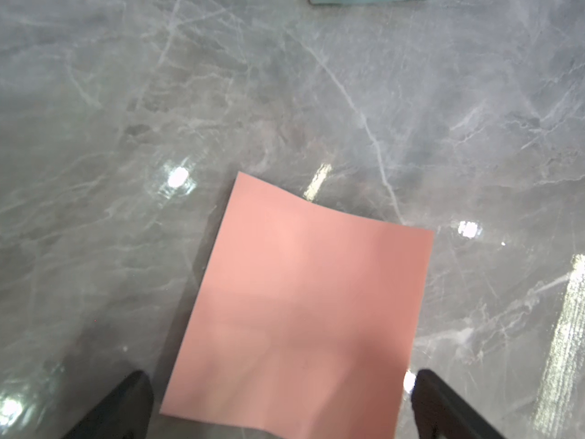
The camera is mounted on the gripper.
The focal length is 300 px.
The distance from the camera to the spot at pixel column 392, row 141 is 14.7 cm.
The spot at pixel column 121, row 9 sits 10.6 cm from the camera.
The camera sees the spot at pixel column 37, row 409 at a depth of 8.7 cm.
The vector from the spot at pixel column 106, row 76 to the spot at pixel column 337, row 170 has a length of 9.3 cm.
